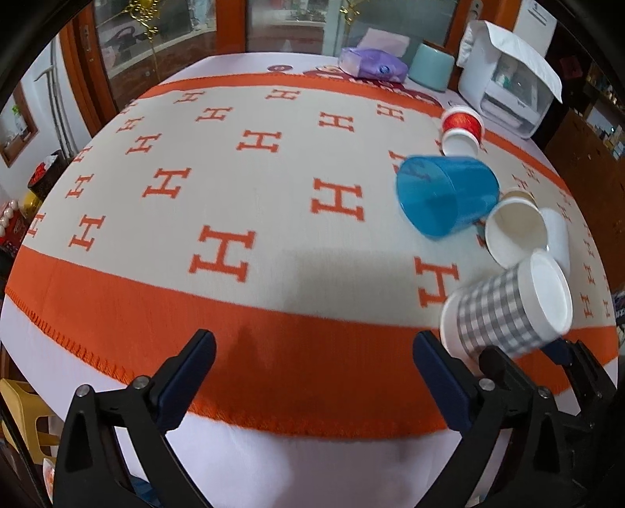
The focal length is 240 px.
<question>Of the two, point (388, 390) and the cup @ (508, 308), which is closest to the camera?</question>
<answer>It's the cup @ (508, 308).</answer>
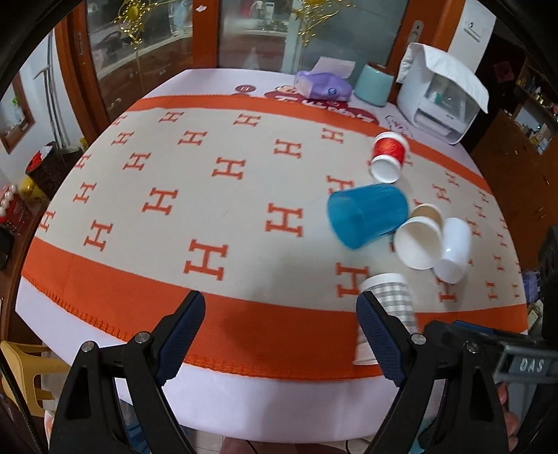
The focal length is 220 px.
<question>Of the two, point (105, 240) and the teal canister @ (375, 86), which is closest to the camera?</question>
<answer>It's point (105, 240).</answer>
